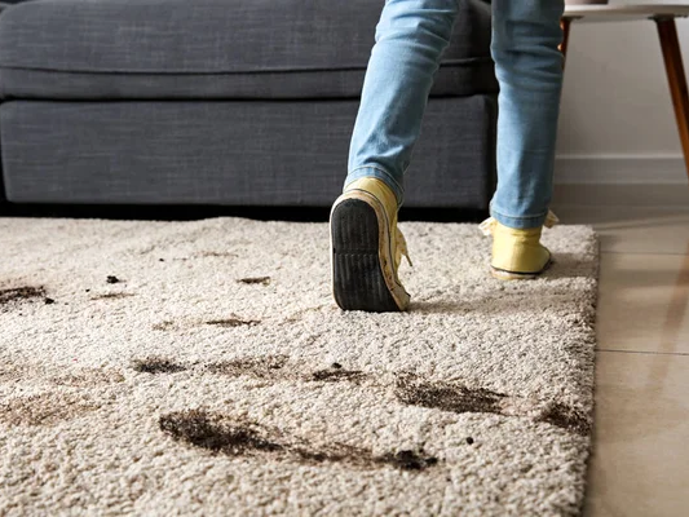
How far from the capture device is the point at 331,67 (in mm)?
1814

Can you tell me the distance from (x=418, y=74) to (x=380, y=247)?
0.70ft

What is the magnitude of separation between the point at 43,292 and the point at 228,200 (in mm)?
720

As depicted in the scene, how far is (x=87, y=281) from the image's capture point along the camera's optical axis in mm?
1334

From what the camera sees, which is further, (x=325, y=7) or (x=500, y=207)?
(x=325, y=7)

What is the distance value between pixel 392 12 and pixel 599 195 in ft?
5.02

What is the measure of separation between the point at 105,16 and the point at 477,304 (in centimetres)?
116

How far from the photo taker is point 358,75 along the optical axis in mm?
1810

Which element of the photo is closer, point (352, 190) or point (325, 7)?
point (352, 190)

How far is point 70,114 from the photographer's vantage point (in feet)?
6.40

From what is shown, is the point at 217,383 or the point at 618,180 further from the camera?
the point at 618,180

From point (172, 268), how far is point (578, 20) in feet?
3.99

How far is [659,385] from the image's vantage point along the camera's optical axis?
882mm

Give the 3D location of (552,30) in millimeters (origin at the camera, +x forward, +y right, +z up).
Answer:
(1249, 289, 317)

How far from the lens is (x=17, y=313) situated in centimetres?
114

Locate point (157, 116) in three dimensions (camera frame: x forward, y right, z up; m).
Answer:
(1.92, -0.40, 0.30)

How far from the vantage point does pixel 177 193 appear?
195 cm

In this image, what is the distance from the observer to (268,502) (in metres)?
0.61

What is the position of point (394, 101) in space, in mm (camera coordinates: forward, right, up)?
(1068, 60, 187)

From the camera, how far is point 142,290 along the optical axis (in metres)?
1.27

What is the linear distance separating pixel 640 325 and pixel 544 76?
38 cm

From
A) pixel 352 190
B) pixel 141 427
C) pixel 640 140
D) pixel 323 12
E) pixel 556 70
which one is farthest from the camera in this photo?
pixel 640 140

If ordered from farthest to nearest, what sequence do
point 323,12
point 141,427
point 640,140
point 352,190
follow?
point 640,140 → point 323,12 → point 352,190 → point 141,427
